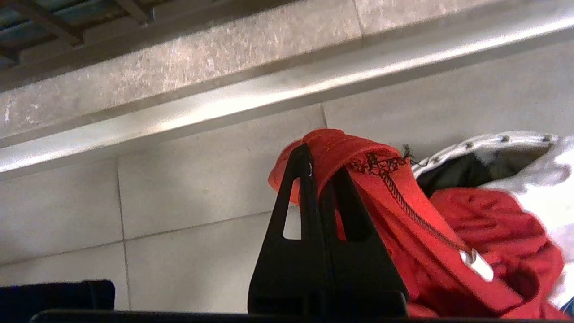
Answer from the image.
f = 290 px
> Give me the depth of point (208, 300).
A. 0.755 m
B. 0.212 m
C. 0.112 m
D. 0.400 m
A
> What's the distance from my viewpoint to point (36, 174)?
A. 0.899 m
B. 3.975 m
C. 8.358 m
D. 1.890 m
A
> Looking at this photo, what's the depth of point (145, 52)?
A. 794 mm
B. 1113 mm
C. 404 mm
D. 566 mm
D
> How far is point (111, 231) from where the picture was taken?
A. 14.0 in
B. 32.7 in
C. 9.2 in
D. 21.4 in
B
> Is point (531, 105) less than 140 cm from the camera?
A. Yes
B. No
A
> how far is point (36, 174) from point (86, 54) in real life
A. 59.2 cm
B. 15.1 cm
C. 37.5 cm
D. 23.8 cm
A
